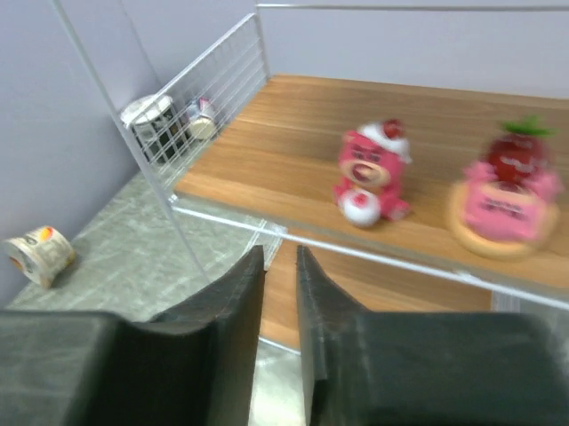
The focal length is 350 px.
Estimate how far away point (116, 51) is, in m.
0.636
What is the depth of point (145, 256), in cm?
55.9
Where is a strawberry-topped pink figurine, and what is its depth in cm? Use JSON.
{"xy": [374, 159], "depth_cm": 19.7}
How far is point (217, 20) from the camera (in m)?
0.578
